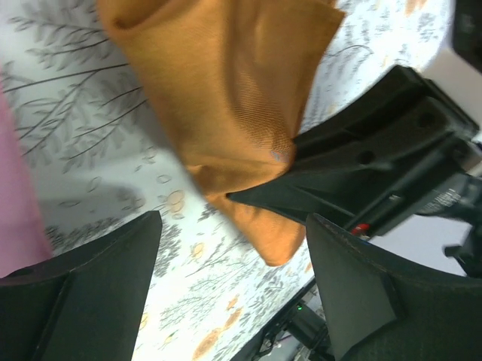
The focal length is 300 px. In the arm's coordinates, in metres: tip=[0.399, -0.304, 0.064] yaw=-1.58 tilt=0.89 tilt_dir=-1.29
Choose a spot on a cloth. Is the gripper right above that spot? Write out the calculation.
Cloth: at (224, 68)
Where the gripper would land: (178, 186)
Error right in the picture ≈ 0.000 m
Error up in the picture ≈ 0.073 m
Picture right, in the arm's axes = (cos(yaw), sin(yaw)) = (cos(-1.58), sin(-1.58)) = (-0.009, -1.000)
Picture up, in the arm's axes = (-sin(yaw), cos(yaw)) = (1.000, -0.009)
Move = error right · picture right + error up · picture up = 0.000 · (-0.009, -1.000) + 0.073 · (1.000, -0.009) = (0.073, -0.001) m
Goal = tip + move = (0.399, -0.304) + (0.073, -0.001) = (0.472, -0.305) m
Distance to move = √(0.073² + (-0.001)²) = 0.073 m
Lined up (within 0.02 m)? 0.073 ≥ 0.02, so no
